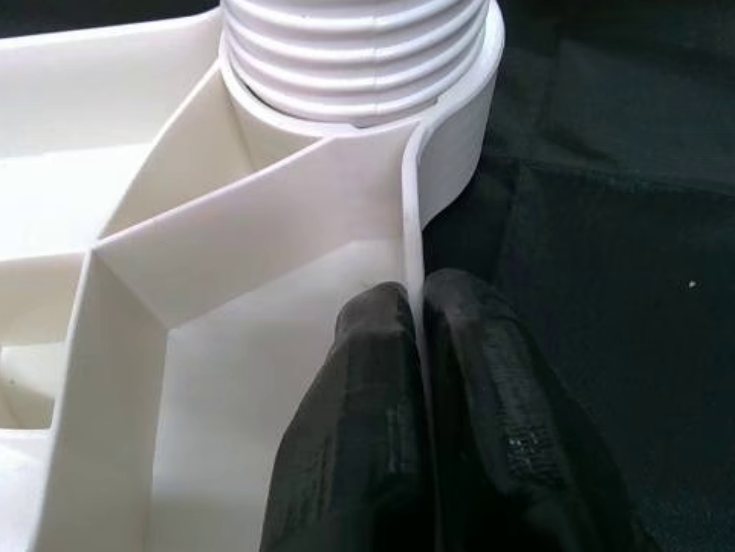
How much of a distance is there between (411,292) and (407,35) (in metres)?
0.043

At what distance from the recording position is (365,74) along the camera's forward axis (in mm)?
107

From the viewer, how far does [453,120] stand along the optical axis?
11.9 centimetres

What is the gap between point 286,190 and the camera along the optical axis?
12.2 centimetres

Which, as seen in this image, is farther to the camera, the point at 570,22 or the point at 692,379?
the point at 570,22

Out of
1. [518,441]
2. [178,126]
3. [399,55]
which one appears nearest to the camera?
[518,441]

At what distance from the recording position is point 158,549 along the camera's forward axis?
119 mm

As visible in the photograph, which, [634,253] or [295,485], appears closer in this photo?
[295,485]

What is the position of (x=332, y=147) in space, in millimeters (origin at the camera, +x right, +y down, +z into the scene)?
(-7, -24, 117)

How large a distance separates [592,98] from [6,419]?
162 mm

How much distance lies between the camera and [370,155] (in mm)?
120

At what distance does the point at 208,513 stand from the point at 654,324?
101 millimetres

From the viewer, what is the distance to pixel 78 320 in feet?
0.370

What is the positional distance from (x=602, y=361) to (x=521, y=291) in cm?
2.3

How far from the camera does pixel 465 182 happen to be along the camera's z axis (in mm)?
146

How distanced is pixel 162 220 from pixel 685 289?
0.369ft

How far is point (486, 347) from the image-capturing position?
0.067m

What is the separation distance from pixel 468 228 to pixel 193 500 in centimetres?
8.7

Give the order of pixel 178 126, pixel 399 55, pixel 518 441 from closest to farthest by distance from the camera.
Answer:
pixel 518 441 → pixel 399 55 → pixel 178 126

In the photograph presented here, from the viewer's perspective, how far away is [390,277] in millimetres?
129

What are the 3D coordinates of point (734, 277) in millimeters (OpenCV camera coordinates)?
(81, 0, 138)

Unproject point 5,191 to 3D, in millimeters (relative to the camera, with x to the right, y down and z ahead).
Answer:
(-106, -25, 182)

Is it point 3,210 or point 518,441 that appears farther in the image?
point 3,210
